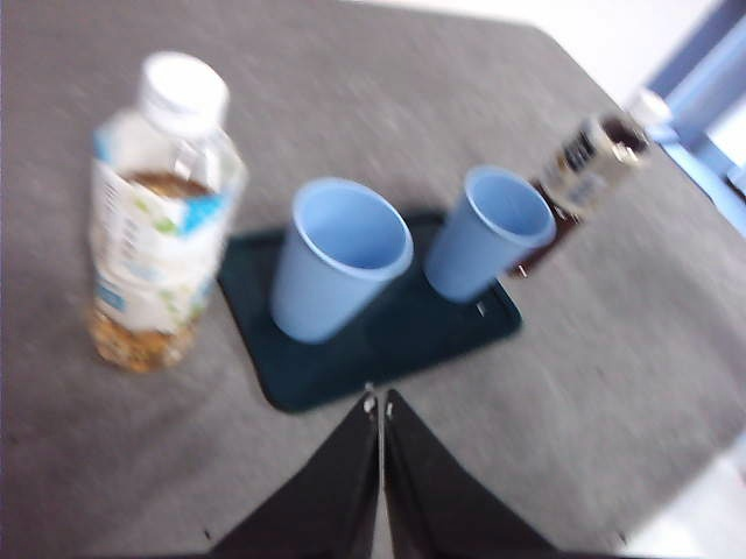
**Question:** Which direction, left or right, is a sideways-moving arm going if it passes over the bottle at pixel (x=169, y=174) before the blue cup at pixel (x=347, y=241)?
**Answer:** right

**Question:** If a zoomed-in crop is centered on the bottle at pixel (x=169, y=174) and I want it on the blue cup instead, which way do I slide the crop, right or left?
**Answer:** right

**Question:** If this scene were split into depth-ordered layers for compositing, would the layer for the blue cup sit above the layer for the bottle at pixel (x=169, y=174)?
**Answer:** no

